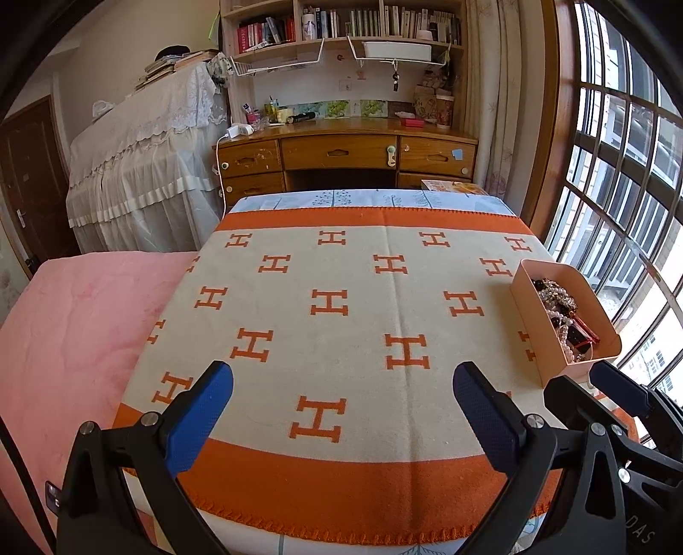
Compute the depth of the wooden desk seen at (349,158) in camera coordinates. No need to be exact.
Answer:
1.01 meters
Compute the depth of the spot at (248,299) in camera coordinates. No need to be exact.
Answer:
0.34 meters
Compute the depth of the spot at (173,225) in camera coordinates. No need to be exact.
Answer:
1.19 meters
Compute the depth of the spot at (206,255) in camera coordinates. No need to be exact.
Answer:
0.43 meters
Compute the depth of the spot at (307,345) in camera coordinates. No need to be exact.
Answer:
0.28 meters
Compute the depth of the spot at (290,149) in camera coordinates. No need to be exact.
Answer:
1.00 meters
